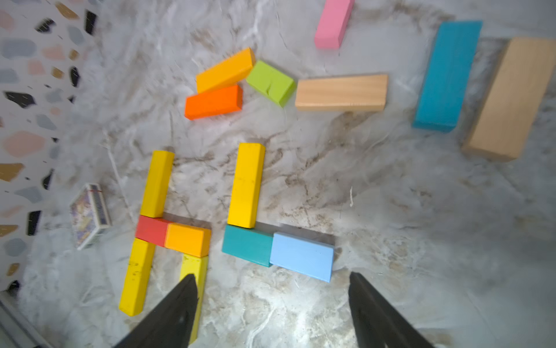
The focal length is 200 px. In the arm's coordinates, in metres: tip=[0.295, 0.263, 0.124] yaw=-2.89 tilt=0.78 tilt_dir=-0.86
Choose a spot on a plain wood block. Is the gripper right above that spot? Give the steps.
Plain wood block: at (354, 93)
Spot straight below the gripper: (316, 253)
Gap right in the picture ~ 0.044 m
Gap up in the picture ~ 0.145 m
Picture right, in the arm's axes = (cos(yaw), sin(yaw)) = (cos(-2.89), sin(-2.89)) = (-0.969, -0.249)
Picture up, in the arm's axes = (-sin(yaw), cos(yaw)) = (0.249, -0.969)
Move = gap right * picture right + gap up * picture up = 0.044 * (-0.969, -0.249) + 0.145 * (0.249, -0.969) = (-0.007, -0.151) m
New position = tip + move = (0.295, 0.263) + (-0.007, -0.151) = (0.288, 0.112) m
Distance to move = sqrt((-0.007)**2 + (-0.151)**2) = 0.151 m
Lined up (within 0.02 m)? 0.151 >= 0.02, so no
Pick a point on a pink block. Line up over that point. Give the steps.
Pink block: at (331, 29)
Spot straight below the gripper: (316, 253)
Gap right in the picture ~ 0.026 m
Gap up in the picture ~ 0.222 m
Picture right, in the arm's axes = (cos(yaw), sin(yaw)) = (cos(-2.89), sin(-2.89)) = (-0.969, -0.249)
Picture up, in the arm's axes = (-sin(yaw), cos(yaw)) = (0.249, -0.969)
Move = gap right * picture right + gap up * picture up = 0.026 * (-0.969, -0.249) + 0.222 * (0.249, -0.969) = (0.030, -0.222) m
New position = tip + move = (0.295, 0.263) + (0.030, -0.222) = (0.325, 0.041) m
Distance to move = sqrt(0.030**2 + (-0.222)**2) = 0.224 m
Lined up to begin with (within 0.02 m)? 0.224 >= 0.02, so no
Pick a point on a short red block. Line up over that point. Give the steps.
Short red block: at (151, 230)
Spot straight below the gripper: (316, 253)
Gap right in the picture ~ -0.222 m
Gap up in the picture ~ 0.015 m
Picture right, in the arm's axes = (cos(yaw), sin(yaw)) = (cos(-2.89), sin(-2.89)) = (-0.969, -0.249)
Picture up, in the arm's axes = (-sin(yaw), cos(yaw)) = (0.249, -0.969)
Move = gap right * picture right + gap up * picture up = -0.222 * (-0.969, -0.249) + 0.015 * (0.249, -0.969) = (0.219, 0.041) m
New position = tip + move = (0.295, 0.263) + (0.219, 0.041) = (0.514, 0.304) m
Distance to move = sqrt(0.219**2 + 0.041**2) = 0.223 m
Lined up to begin with (within 0.02 m)? 0.223 >= 0.02, so no
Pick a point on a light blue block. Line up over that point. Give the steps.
Light blue block: at (443, 93)
Spot straight below the gripper: (316, 253)
Gap right in the picture ~ 0.113 m
Gap up in the picture ~ 0.128 m
Picture right, in the arm's axes = (cos(yaw), sin(yaw)) = (cos(-2.89), sin(-2.89)) = (-0.969, -0.249)
Picture up, in the arm's axes = (-sin(yaw), cos(yaw)) = (0.249, -0.969)
Move = gap right * picture right + gap up * picture up = 0.113 * (-0.969, -0.249) + 0.128 * (0.249, -0.969) = (-0.078, -0.152) m
New position = tip + move = (0.295, 0.263) + (-0.078, -0.152) = (0.217, 0.111) m
Distance to move = sqrt((-0.078)**2 + (-0.152)**2) = 0.171 m
Lined up to begin with (within 0.02 m)? 0.171 >= 0.02, so no
